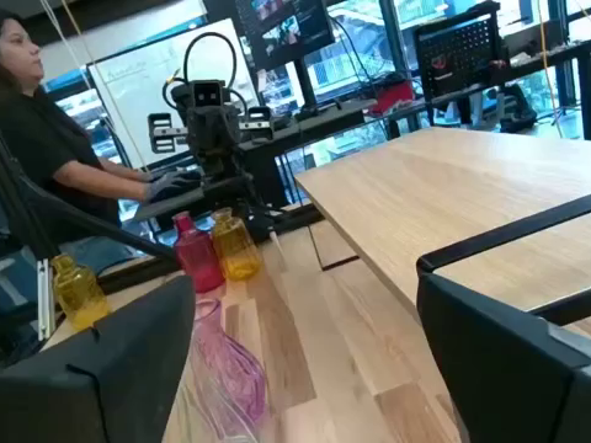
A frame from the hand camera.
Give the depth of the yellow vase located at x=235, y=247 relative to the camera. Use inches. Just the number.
25.2
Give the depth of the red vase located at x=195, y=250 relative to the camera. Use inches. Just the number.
25.1
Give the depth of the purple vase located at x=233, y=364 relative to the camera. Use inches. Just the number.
17.0
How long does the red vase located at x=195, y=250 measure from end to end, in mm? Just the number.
134
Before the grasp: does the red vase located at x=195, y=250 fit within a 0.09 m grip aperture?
yes
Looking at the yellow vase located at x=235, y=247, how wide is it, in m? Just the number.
0.060
